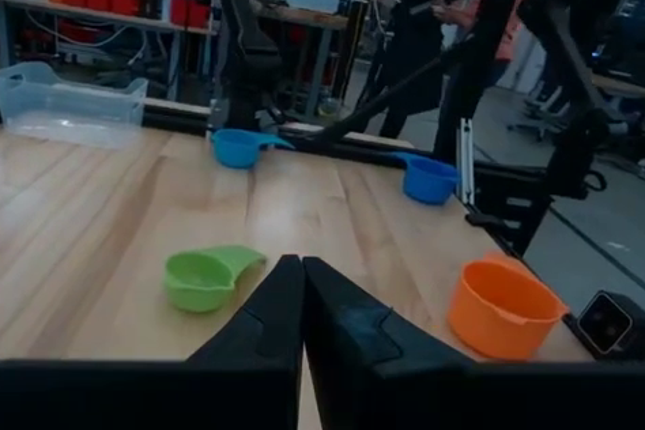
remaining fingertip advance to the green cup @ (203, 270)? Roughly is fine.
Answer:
25 cm forward.
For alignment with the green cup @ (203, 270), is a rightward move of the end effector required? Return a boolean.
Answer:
false
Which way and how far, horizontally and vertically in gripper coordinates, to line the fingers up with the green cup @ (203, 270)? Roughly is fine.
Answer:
7 cm left and 13 cm down.
